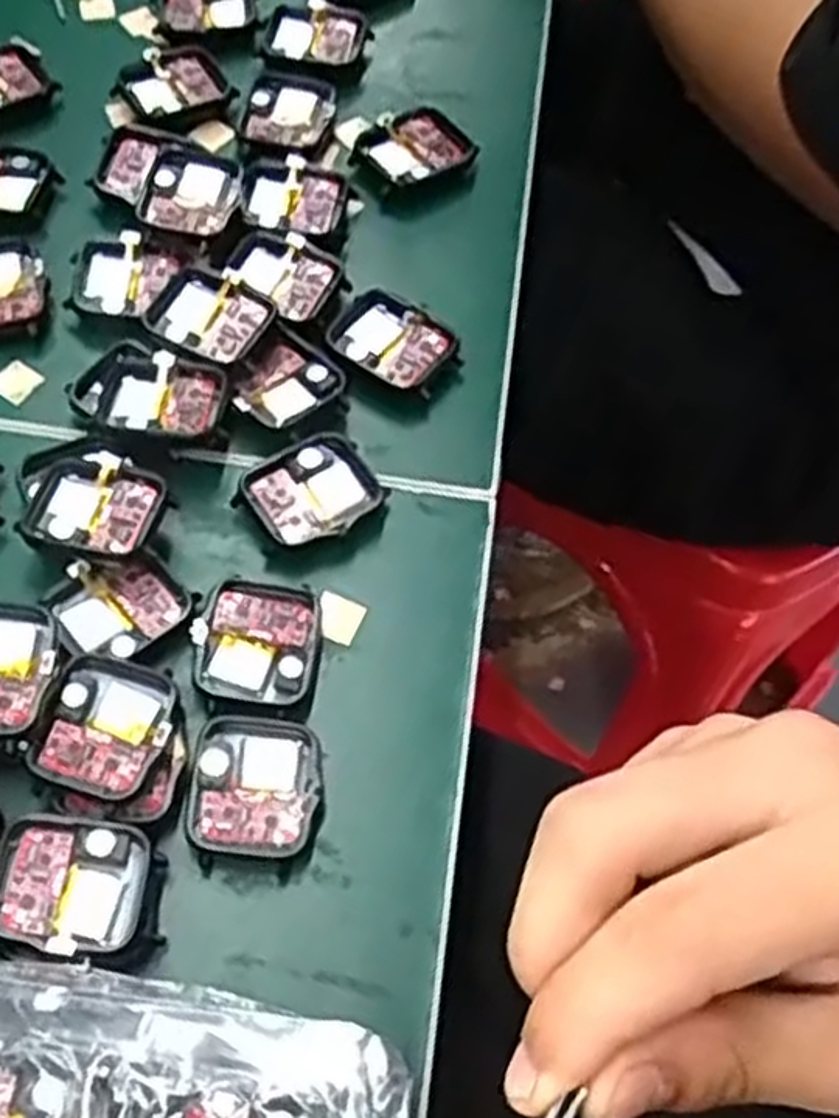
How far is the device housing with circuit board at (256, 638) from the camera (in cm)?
35.2
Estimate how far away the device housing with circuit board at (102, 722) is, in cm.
33.0
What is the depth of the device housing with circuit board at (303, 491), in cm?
37.7
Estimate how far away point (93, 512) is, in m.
0.357
